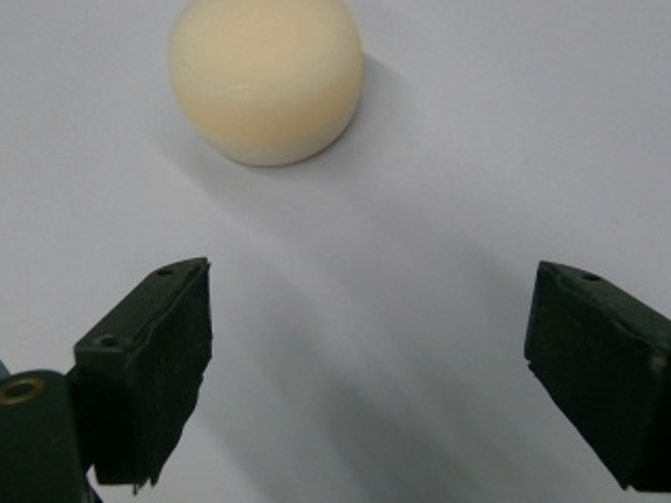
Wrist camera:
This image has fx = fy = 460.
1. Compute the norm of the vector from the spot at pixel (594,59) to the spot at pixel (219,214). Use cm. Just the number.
15.0
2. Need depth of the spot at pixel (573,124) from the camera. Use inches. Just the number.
6.3
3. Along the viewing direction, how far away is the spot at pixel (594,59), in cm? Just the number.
17.2
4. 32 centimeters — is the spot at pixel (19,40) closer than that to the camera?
Yes
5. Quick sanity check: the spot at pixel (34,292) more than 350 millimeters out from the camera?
No
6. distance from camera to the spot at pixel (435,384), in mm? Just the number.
130
